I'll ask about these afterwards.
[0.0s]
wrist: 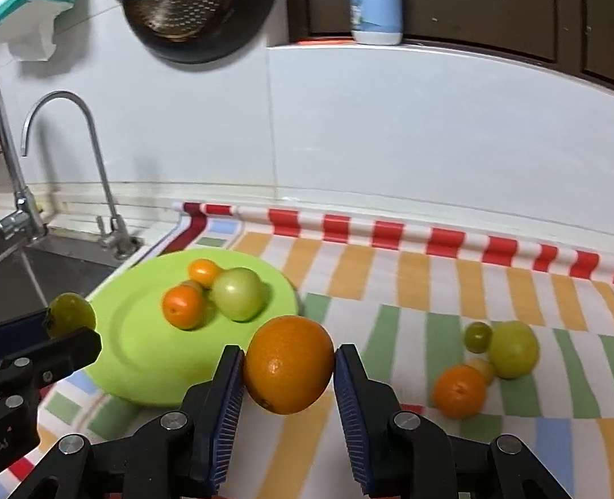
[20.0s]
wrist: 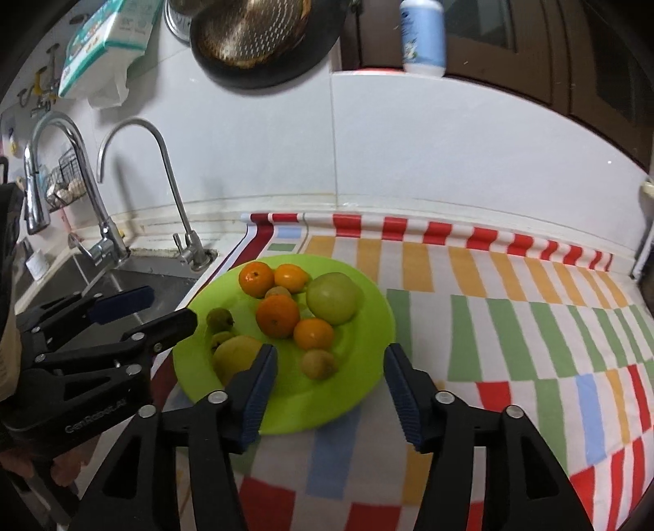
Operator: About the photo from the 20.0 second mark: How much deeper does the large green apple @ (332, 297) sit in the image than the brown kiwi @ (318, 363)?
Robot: It's 32 mm farther away.
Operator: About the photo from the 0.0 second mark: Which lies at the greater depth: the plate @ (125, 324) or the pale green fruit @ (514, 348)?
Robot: My answer is the plate.
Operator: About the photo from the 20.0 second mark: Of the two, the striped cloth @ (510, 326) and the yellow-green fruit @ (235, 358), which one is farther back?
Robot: The striped cloth, I'd say.
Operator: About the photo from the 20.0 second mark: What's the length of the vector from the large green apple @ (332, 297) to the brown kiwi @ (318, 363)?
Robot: It's about 61 mm.
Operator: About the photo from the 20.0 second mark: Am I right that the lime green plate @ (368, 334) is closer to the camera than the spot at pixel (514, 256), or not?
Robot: Yes
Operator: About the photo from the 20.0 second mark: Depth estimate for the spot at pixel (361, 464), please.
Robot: Its depth is about 147 mm.
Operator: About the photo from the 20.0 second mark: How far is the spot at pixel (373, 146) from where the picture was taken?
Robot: Roughly 307 mm.
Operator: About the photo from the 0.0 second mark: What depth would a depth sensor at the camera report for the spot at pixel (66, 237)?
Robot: The camera is 530 mm from the spot at pixel (66, 237).
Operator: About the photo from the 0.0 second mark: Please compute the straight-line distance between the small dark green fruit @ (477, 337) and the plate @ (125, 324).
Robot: Estimated: 338 mm.
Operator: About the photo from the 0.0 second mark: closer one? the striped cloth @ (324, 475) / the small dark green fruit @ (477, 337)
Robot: The striped cloth.
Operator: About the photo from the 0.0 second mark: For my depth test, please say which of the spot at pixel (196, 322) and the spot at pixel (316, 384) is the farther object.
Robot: The spot at pixel (196, 322), I'd say.
